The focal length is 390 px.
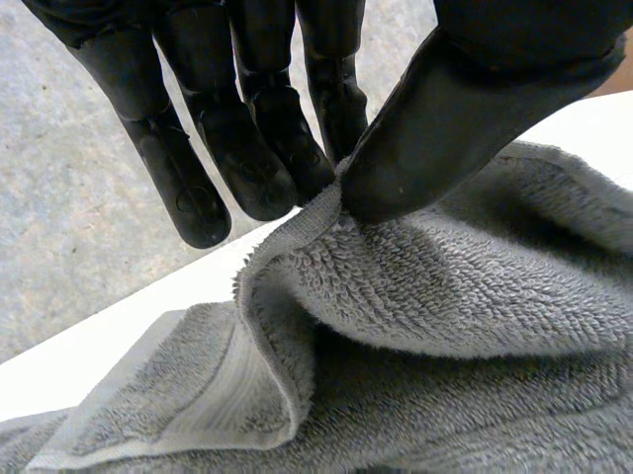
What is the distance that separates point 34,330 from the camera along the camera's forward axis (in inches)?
21.70

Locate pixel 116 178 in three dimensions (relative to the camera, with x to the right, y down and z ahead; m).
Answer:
(-0.306, -0.095, 0.587)

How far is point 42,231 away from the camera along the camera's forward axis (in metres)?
0.55

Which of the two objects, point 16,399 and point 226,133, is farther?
point 16,399

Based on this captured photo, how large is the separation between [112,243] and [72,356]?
174 millimetres

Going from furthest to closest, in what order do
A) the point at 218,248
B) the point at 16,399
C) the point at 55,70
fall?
the point at 218,248, the point at 55,70, the point at 16,399

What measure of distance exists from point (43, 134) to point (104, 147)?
0.08 metres

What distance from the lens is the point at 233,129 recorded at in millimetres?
127

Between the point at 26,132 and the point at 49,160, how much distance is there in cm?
4.4

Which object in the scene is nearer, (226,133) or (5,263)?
(226,133)

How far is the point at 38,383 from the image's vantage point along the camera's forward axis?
1.526 feet

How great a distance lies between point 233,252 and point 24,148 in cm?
32.1

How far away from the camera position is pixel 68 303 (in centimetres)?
57.0

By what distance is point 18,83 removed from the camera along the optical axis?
515 millimetres

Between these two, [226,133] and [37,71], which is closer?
[226,133]

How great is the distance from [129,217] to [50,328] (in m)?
0.19

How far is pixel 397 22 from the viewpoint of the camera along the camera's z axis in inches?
33.00

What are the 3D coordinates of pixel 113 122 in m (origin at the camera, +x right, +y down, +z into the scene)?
(-0.306, -0.176, 0.577)

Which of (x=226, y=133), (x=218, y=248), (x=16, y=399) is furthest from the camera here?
(x=218, y=248)

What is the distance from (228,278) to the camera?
1.825 feet

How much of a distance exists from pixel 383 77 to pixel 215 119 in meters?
0.79

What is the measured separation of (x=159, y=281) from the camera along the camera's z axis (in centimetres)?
62.5

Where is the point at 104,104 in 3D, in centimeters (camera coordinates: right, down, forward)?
(-31.5, -20.2, 56.9)
